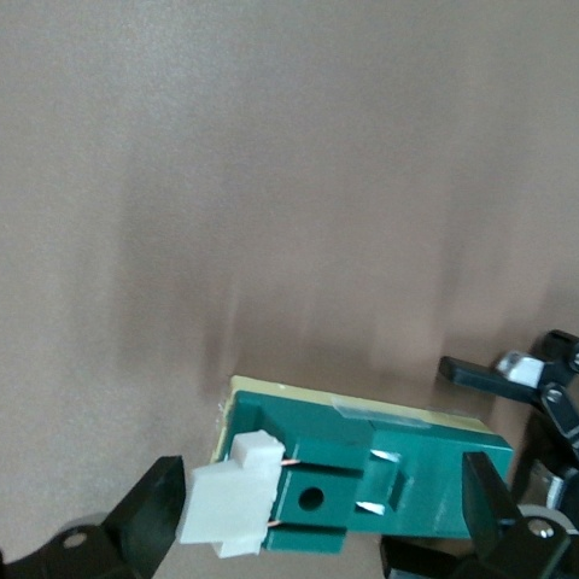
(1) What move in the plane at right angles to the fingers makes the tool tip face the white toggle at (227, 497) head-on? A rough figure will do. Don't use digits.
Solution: One inch left, zero inches down
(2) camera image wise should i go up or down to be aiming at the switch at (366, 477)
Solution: Down
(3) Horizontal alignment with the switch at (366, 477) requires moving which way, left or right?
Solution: Right
